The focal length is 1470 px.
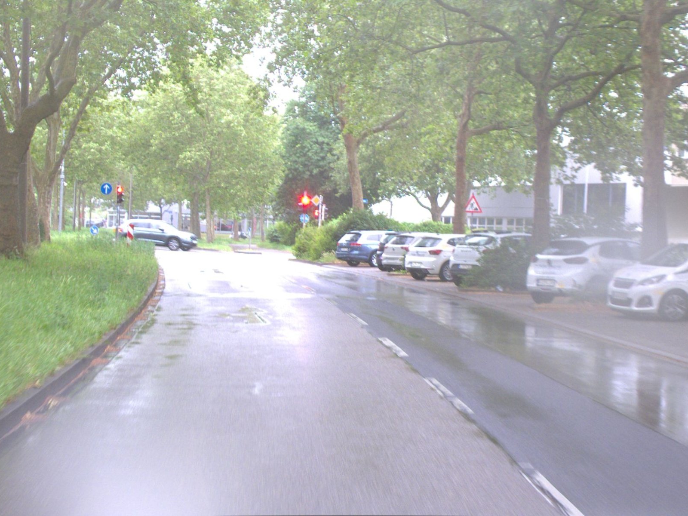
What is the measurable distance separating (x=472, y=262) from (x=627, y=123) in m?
6.72

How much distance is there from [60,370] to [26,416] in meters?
2.29

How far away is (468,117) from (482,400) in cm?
4217

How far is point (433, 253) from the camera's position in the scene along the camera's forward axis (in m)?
44.8

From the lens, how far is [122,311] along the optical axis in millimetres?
19535

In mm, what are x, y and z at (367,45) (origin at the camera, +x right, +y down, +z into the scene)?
(654, -5872, 40921)

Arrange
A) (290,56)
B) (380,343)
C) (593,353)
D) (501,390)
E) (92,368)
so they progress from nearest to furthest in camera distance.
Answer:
(501,390) → (92,368) → (380,343) → (593,353) → (290,56)

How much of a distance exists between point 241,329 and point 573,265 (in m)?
11.4

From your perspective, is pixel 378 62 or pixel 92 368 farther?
pixel 378 62

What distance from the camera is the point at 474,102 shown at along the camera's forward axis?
174ft

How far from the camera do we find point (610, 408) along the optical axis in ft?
42.6

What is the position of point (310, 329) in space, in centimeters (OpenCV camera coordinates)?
(-47, 99, 2070)

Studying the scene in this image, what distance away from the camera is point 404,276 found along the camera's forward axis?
166 feet

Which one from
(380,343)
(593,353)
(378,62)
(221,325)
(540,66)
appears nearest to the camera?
(380,343)

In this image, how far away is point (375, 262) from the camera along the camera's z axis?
50.2 meters

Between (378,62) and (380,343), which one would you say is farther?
(378,62)

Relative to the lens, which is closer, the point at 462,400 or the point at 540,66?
the point at 462,400

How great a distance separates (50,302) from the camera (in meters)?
18.7

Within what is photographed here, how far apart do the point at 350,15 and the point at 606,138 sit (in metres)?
8.50

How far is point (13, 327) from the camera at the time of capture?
14.9 metres

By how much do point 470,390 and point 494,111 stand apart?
36.9 m

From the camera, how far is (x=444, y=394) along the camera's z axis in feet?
45.0

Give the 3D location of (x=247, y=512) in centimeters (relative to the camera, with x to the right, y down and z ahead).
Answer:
(-53, 138, 804)
